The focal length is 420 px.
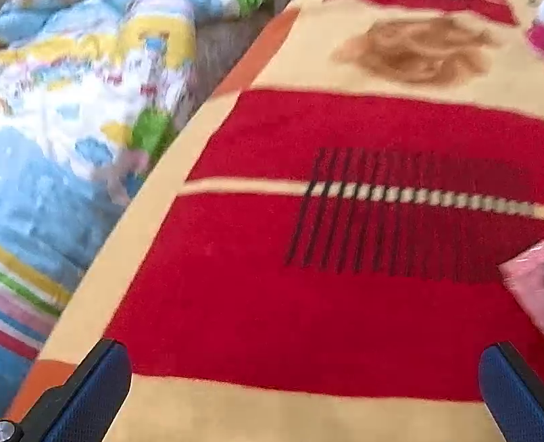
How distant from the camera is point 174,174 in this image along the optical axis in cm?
28.7

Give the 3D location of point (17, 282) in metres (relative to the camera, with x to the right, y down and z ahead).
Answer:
(-0.295, 0.067, 0.412)

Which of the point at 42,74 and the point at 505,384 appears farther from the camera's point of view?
the point at 42,74

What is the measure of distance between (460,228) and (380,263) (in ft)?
0.20

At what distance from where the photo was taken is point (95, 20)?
78.9 centimetres

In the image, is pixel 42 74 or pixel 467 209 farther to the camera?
pixel 42 74

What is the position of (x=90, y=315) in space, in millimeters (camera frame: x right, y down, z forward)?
(-101, 52, 213)

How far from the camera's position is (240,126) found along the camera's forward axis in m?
0.32

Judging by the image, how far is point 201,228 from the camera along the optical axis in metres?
0.25

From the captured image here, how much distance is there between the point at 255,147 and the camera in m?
0.30

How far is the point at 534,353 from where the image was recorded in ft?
0.57

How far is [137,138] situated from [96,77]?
15.0 centimetres

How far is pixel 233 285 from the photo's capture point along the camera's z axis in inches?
8.58

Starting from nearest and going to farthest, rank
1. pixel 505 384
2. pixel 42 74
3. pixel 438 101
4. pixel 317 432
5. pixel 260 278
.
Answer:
pixel 505 384 → pixel 317 432 → pixel 260 278 → pixel 438 101 → pixel 42 74

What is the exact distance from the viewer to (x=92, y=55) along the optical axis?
2.088 ft

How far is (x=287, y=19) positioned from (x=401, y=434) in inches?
18.05

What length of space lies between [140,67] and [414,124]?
17.09 inches

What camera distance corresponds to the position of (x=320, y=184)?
26.6 cm

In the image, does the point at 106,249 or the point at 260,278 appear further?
the point at 106,249

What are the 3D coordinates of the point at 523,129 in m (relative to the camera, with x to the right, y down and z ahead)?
(0.212, -0.080, 0.302)

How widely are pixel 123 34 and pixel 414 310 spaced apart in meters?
0.65

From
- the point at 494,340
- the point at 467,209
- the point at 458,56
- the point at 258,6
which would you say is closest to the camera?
the point at 494,340

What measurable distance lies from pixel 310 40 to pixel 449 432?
393mm
